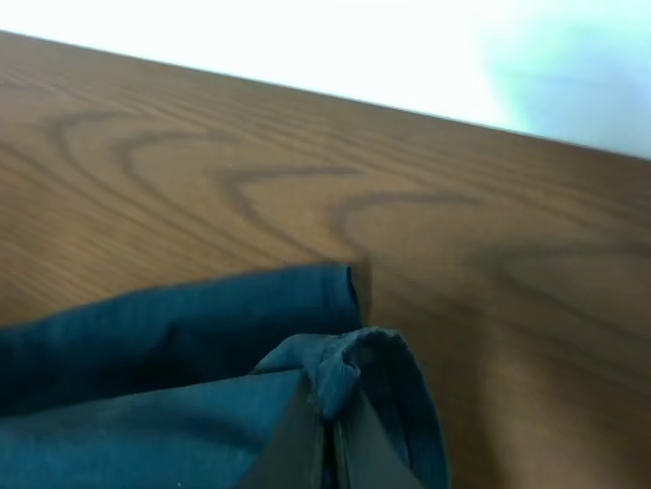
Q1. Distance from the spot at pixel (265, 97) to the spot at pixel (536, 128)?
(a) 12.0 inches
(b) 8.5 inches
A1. (b)

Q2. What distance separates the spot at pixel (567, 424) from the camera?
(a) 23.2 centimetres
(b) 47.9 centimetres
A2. (a)

